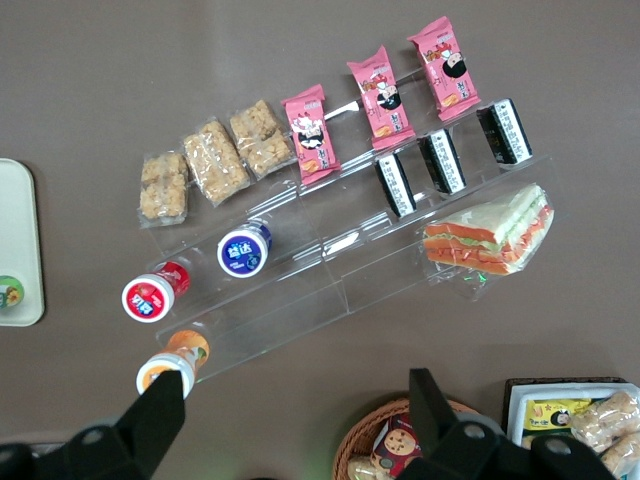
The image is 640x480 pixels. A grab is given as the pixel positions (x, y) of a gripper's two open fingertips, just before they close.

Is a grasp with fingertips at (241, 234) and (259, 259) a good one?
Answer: No

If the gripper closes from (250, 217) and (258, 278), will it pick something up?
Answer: Yes

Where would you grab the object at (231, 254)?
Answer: [[223, 226], [270, 269]]

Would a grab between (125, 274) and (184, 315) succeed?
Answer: Yes

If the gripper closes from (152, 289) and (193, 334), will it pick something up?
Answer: No

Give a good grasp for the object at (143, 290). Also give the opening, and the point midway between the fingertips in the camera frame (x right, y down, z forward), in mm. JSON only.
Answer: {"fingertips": [[136, 268], [176, 315]], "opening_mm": 76, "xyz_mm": [-206, 64, 472]}

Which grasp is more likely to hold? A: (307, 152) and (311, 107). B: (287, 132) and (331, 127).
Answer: B

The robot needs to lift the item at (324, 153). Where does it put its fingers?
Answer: [[287, 142], [334, 131]]

